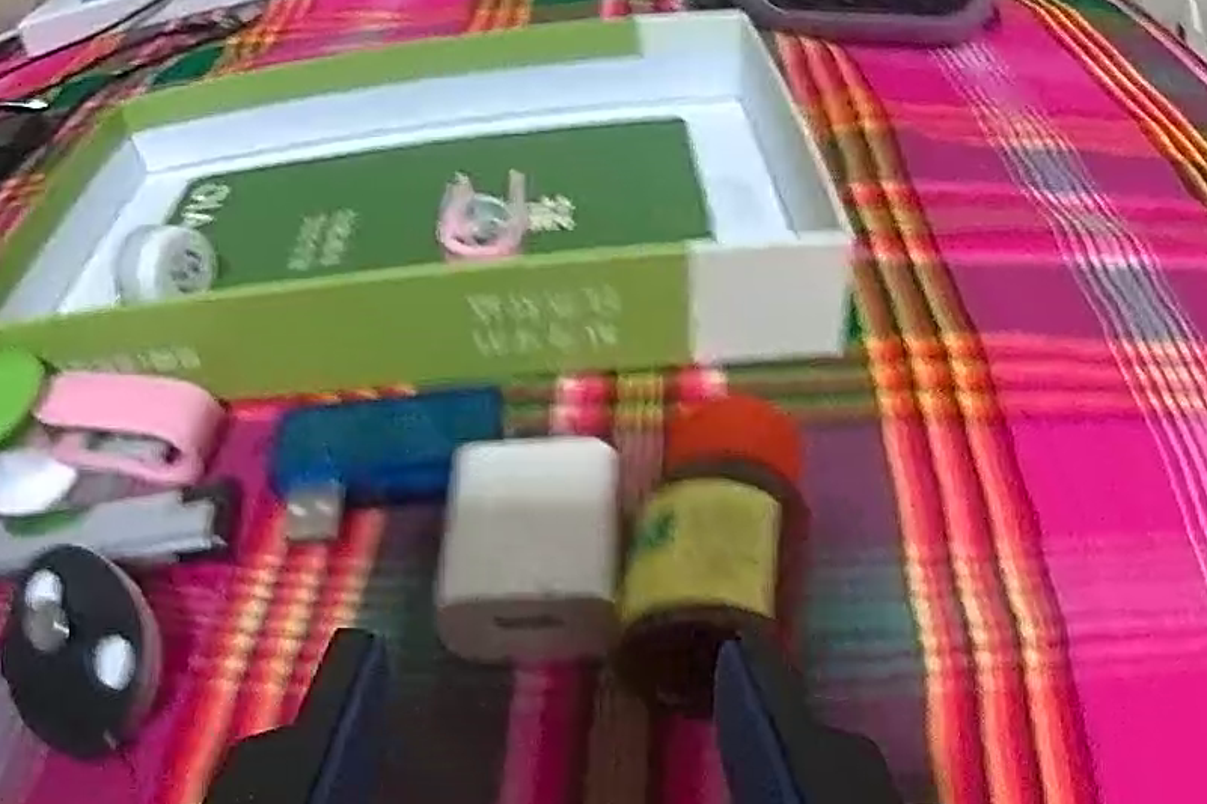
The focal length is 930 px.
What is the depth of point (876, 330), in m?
0.224
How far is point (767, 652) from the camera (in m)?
0.108
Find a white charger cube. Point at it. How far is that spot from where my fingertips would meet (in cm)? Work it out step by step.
Where the fingertips would meet: pixel (552, 676), depth ≈ 12.9 cm
White charger cube: pixel (531, 529), depth ≈ 17.0 cm
Ahead = object depth − fingertip depth = 17.0 − 12.9 = 4.1 cm
Right of the fingertips ≈ -0.4 cm
Down from the fingertips ≈ -1.7 cm
Straight-line distance = √(ahead² + right² + down²) = √(4.1² + (-0.4)² + (-1.7)²) = 4.5 cm
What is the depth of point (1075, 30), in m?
0.365
